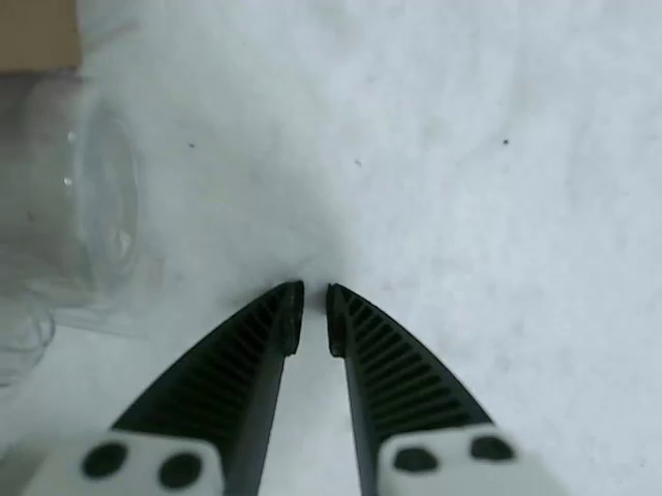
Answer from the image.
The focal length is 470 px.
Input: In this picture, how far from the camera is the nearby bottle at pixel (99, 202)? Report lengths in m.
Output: 0.109m.
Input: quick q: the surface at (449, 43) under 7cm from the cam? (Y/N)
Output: N.
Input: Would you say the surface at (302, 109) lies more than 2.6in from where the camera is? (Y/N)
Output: Y.
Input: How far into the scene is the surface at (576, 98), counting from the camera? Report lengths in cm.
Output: 11.1cm.
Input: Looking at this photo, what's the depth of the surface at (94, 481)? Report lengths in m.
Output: 0.066m.
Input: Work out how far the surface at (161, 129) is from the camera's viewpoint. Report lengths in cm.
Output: 10.7cm.
